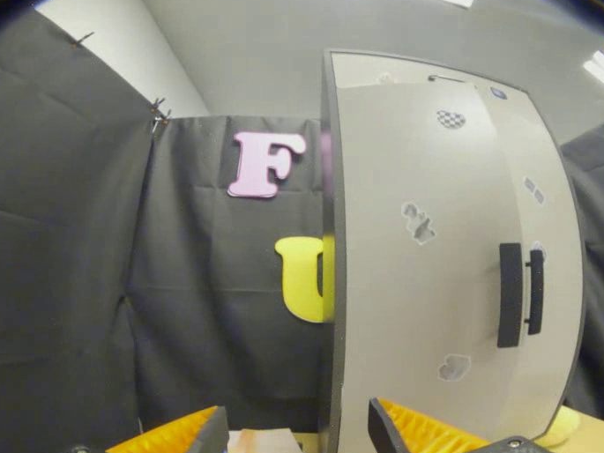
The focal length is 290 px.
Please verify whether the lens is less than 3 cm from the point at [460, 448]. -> no
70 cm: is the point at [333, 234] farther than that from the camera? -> no
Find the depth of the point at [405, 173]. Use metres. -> 0.405 m
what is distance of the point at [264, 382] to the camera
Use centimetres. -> 81.1 cm
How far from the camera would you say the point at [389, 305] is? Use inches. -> 14.0 in
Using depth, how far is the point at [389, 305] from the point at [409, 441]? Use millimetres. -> 291 mm
